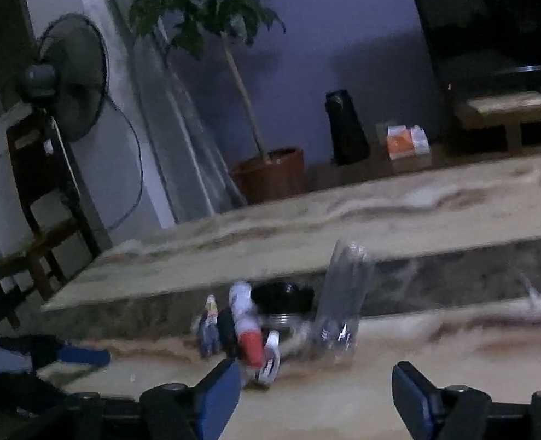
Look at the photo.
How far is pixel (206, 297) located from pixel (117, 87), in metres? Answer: The distance is about 1.114m.
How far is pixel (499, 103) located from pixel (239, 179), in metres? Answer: The distance is about 0.829m.
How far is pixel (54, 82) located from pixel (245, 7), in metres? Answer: The distance is about 0.638m.
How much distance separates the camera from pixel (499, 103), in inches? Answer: The camera is 39.9in from pixel (499, 103).
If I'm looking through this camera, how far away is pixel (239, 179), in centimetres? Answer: Maybe 130.9cm.
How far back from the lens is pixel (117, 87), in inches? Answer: 51.8in or so.
